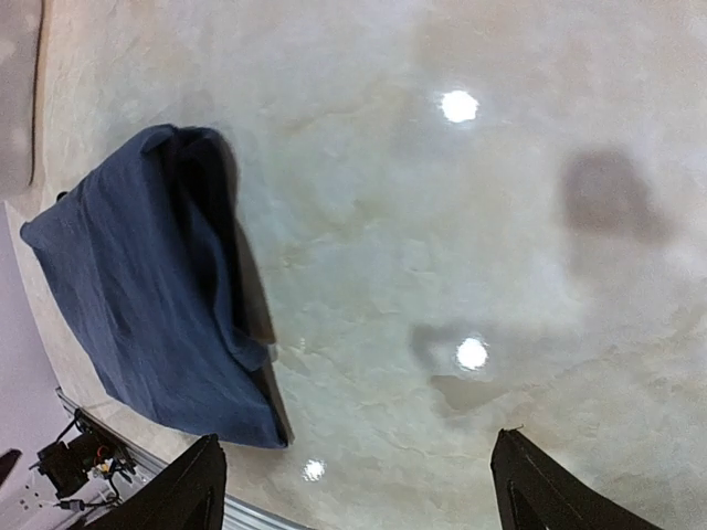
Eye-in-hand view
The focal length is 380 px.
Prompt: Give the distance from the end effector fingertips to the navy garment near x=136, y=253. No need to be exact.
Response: Roughly 21 centimeters.

